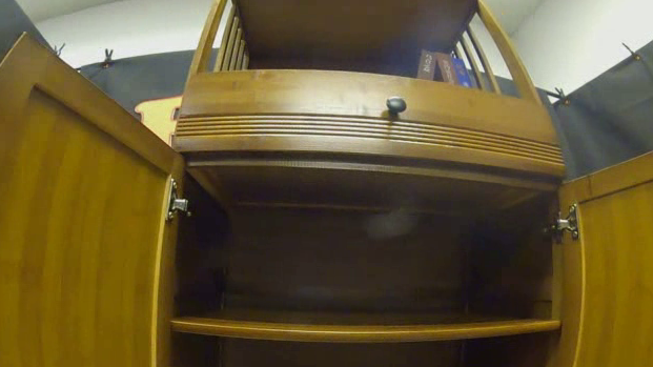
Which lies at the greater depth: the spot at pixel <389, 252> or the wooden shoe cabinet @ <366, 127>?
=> spot at pixel <389, 252>
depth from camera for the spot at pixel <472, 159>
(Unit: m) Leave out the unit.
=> 0.43
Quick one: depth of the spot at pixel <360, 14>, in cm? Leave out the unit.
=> 78
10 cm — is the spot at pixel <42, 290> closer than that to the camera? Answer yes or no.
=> No.
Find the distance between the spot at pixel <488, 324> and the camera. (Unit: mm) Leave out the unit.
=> 391
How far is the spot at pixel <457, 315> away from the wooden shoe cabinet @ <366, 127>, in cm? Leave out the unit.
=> 45
